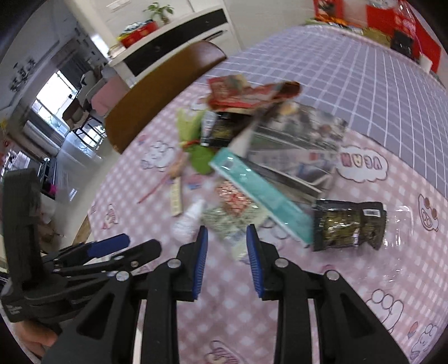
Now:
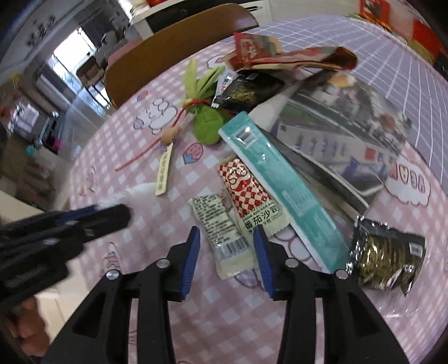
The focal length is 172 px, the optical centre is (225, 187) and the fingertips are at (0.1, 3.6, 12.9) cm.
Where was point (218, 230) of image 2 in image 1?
[223, 228]
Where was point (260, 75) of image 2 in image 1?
[231, 114]
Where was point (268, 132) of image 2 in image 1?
[244, 158]
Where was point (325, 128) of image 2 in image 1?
[280, 147]
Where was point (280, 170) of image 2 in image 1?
[255, 182]
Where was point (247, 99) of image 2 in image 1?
[225, 136]
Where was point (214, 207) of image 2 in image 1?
[218, 214]
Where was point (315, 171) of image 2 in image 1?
[278, 177]
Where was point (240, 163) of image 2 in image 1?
[229, 183]
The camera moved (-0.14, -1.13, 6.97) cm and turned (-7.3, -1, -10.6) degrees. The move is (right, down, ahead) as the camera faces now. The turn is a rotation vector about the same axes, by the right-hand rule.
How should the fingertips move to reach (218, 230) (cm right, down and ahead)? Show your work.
Same point in image 1: (223, 228)
Lens distortion: small
Corrected for the turn = (223, 228) rotated by (7.3, 1, 10.6) degrees = (221, 205)
Disparity in y = 205 - 230 = -25 px
Pixels from centre = 205 - 187 = 18 px
Depth = (focal length * move down - pixels from centre * move ahead) / disparity = (172 * (-1.13) - 18 * 6.97) / (-25) = (-194.36 - 125.46) / (-25) = -319.82 / (-25) = 12.8 cm
Right of the camera = (x - centre x) * depth / focal length = (218 - 225) * 12.8 / 172 = -0.5 cm
Down from the camera = (y - centre y) * depth / focal length = (230 - 187) * 12.8 / 172 = 3.2 cm
From the fingertips = (right, down, depth) - fingertips = (-0.5, 3.2, 12.8) - (0.1, 3.6, 12.9) = (-0.6, -0.4, -0.1) cm
Between the fingers? yes
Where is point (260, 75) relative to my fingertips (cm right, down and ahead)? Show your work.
Same point in image 1: (231, 114)
Lens distortion: too large to triangulate
Depth ≈ 18.4 cm
Right of the camera ≈ 4.4 cm
Down from the camera ≈ -14.5 cm
From the fingertips = (right, down, depth) - fingertips = (4.4, -14.5, 18.4) - (0.1, 3.6, 12.9) = (4.3, -18.1, 5.5) cm
Between the fingers? no
